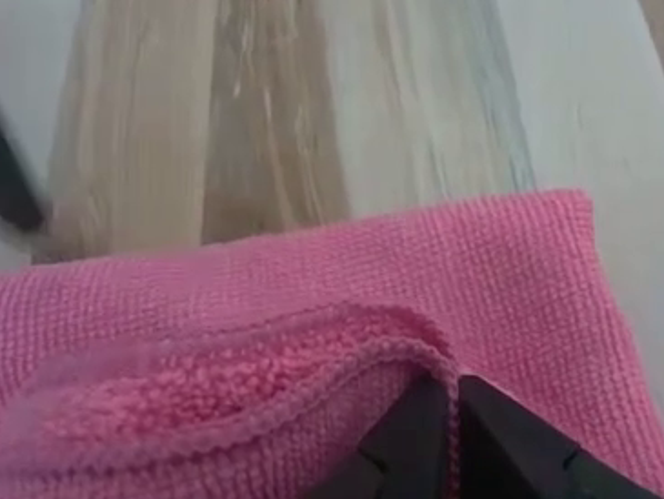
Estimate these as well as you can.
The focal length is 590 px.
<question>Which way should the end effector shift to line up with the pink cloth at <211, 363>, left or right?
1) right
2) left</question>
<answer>2)</answer>
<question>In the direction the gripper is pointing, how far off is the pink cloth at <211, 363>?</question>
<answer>0.6 in.</answer>
